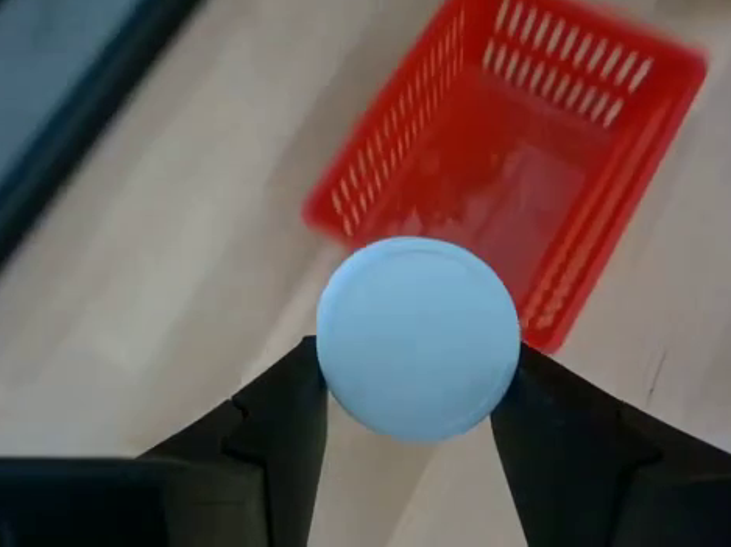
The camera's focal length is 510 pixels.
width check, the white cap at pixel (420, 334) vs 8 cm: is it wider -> Nope.
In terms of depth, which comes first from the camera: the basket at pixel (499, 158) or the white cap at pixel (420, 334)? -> The white cap.
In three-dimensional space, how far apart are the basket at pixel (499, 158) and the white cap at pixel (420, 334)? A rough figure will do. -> Roughly 21 cm.
